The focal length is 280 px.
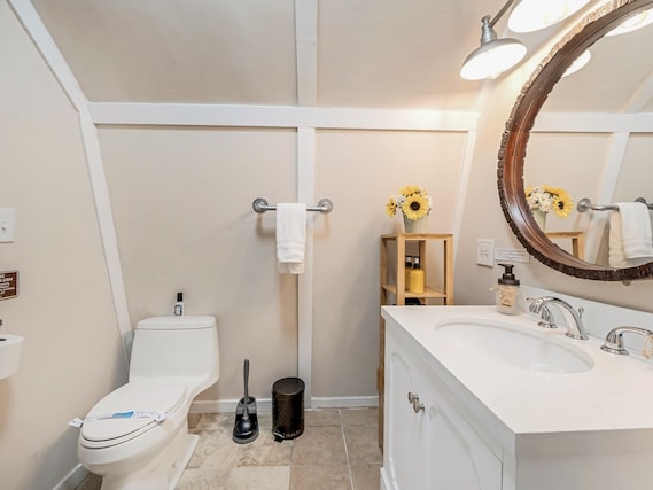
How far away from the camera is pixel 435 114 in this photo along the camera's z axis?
1455mm

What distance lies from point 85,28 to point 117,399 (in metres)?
1.54

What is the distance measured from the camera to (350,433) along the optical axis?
4.85 ft

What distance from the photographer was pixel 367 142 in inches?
59.4

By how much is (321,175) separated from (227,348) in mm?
1128

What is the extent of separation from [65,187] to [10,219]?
293 mm

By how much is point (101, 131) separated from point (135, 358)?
3.83 feet

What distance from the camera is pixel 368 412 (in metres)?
1.63

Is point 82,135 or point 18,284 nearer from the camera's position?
point 18,284

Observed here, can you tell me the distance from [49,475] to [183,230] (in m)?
1.11

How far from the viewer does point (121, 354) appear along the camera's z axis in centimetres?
160

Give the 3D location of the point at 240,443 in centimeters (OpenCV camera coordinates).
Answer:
(-43, 101, 143)

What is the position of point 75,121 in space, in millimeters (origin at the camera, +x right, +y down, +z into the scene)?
(-1171, -581, 1367)

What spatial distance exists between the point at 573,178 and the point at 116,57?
1880 mm

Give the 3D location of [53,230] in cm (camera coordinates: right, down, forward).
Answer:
(-114, -6, 123)

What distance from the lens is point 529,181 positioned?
1033 mm

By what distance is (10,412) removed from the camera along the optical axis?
40.7 inches

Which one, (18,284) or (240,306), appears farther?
(240,306)

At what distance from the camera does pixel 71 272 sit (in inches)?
51.8

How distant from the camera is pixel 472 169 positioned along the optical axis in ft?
4.72

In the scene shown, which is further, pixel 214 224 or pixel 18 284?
pixel 214 224
